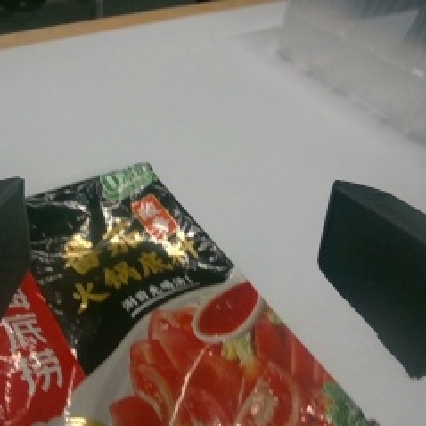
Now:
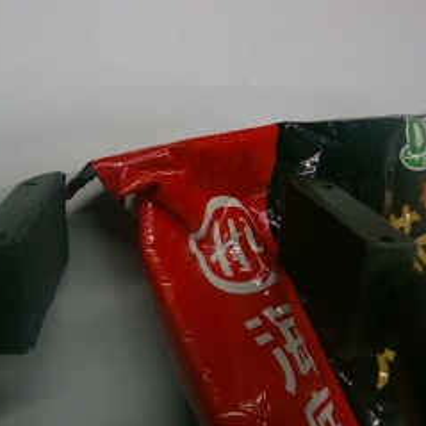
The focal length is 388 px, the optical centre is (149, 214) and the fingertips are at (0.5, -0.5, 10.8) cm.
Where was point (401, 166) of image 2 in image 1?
[107, 200]
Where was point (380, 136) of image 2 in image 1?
[84, 190]
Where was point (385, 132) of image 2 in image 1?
[88, 187]
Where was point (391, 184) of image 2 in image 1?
[110, 209]
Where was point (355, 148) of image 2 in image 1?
[65, 203]
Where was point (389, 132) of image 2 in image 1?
[91, 185]
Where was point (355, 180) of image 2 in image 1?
[72, 219]
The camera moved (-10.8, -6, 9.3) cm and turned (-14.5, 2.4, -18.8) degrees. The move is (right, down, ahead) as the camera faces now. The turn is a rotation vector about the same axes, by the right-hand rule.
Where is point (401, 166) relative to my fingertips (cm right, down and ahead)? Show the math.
In image 1: (107, 200)
Lens distortion: small
With the camera's turn undone = (107, 200) rotated by (14.5, -2.4, 18.8) degrees = (112, 84)
Disparity in x = 112 - 401 = -289 px
Pixels from centre = 112 - 149 = -37 px
Depth = (focal length × move right - pixels from centre × move ahead) / disparity = (388 × (-10.8) - (-37) × 9.3) / (-289) = (-4190.4 - (-344.1)) / (-289) = -3846.3 / (-289) = 13.3 cm
Right of the camera = (x - centre x) × depth / focal length = (401 - 149) × 13.3 / 388 = 8.6 cm
Down from the camera = (y - centre y) × depth / focal length = (166 - 214) × 13.3 / 388 = -1.6 cm
Offset = (right, down, depth) - fingertips = (8.6, -1.6, 13.3) - (0.5, -0.5, 10.8) = (8.1, -1.1, 2.5) cm
Is that point where the fingertips would close? no
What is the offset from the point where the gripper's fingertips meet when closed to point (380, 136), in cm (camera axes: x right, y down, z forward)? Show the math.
In image 1: (84, 190)
Lens distortion: small
With the camera's turn undone = (84, 190) rotated by (14.5, -2.4, 18.8) degrees = (92, 65)
Disparity in x = 92 - 380 = -288 px
Pixels from centre = 92 - 149 = -57 px
Depth = (focal length × move right - pixels from centre × move ahead) / disparity = (388 × (-10.8) - (-57) × 9.3) / (-288) = (-4190.4 - (-530.1)) / (-288) = -3660.3 / (-288) = 12.7 cm
Right of the camera = (x - centre x) × depth / focal length = (380 - 149) × 12.7 / 388 = 7.6 cm
Down from the camera = (y - centre y) × depth / focal length = (136 - 214) × 12.7 / 388 = -2.6 cm
Offset = (right, down, depth) - fingertips = (7.6, -2.6, 12.7) - (0.5, -0.5, 10.8) = (7.1, -2.1, 1.9) cm
Is that point where the fingertips would close? no
